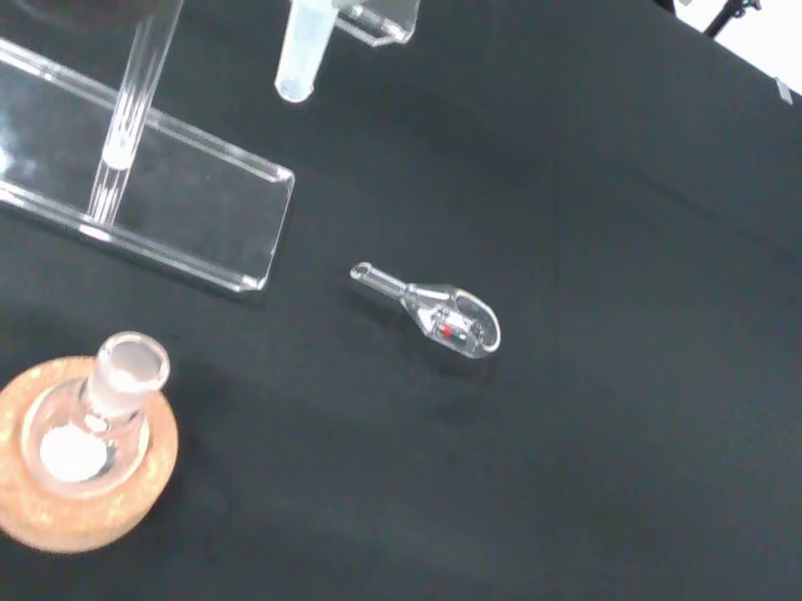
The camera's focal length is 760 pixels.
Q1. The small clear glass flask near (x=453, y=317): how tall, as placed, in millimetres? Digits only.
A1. 21

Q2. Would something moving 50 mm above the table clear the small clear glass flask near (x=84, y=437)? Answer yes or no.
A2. no

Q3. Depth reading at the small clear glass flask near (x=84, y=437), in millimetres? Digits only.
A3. 312

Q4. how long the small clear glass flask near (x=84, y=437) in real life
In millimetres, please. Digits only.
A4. 73

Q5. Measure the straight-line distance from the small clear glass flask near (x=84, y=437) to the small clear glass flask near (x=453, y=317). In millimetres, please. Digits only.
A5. 248

